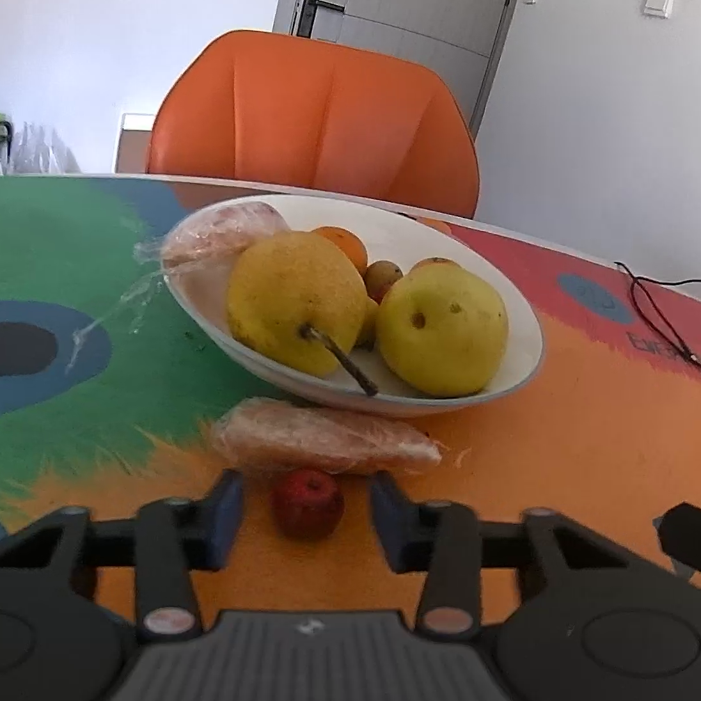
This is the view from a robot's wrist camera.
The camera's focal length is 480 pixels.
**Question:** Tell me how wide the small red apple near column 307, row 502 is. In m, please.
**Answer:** 0.025 m

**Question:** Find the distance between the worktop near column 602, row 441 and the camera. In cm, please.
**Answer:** 23.5 cm

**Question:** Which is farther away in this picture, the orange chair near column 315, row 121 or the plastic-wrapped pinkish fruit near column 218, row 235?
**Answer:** the orange chair

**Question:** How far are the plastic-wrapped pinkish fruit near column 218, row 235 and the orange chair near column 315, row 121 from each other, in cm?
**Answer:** 54.5 cm

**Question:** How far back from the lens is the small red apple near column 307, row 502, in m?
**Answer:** 0.150 m

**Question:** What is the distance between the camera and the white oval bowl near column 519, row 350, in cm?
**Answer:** 22.4 cm

